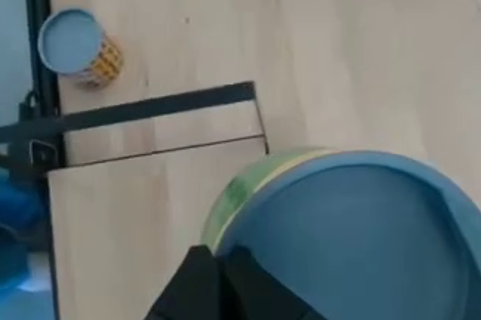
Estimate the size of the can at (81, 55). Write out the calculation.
Physical span ≈ 8.2 cm
Endpoints: (49, 16), (105, 85)
Span in the image = √((105 − 49)² + (85 − 16)²) = 89 px
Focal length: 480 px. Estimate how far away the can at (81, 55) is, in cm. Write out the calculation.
Depth = focal length × physical span ÷ span in the image = 480 × 8.2 ÷ 89 = 44.2 cm
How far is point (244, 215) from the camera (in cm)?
10.7
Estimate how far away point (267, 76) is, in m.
0.45
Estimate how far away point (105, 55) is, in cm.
45.0
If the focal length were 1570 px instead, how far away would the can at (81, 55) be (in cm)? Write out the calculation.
Depth = focal length × physical span ÷ span in the image = 1570 × 8.2 ÷ 89 = 144.7 cm
